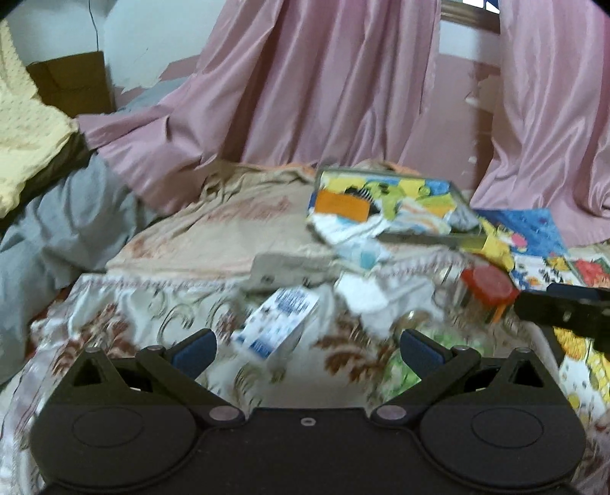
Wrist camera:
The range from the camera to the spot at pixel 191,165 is 21 inches.
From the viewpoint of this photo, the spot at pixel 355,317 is 15 inches away.
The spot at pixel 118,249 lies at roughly 18 inches from the camera.
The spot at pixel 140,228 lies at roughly 20 inches from the camera.
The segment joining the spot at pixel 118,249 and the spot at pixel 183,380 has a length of 21 inches.
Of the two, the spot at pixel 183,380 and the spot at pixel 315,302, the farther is the spot at pixel 315,302.
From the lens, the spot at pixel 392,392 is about 10 inches away.
